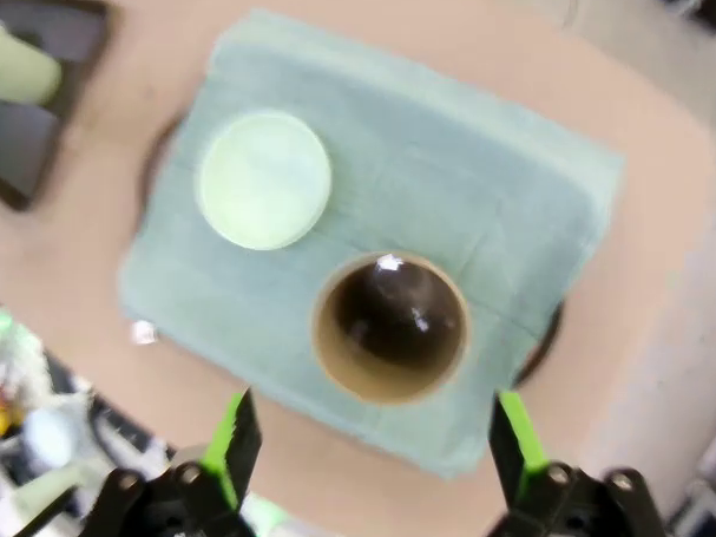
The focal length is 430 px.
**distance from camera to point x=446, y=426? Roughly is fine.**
38 cm

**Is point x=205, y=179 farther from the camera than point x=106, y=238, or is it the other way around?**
Point x=106, y=238

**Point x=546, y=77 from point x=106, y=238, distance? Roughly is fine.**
49 cm

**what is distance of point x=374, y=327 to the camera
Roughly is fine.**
34 cm

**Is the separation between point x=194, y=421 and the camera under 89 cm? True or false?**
True

